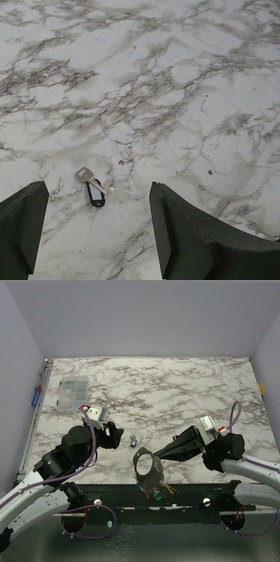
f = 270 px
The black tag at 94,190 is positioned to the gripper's left.
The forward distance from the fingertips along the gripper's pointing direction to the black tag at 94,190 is 12.5 cm.
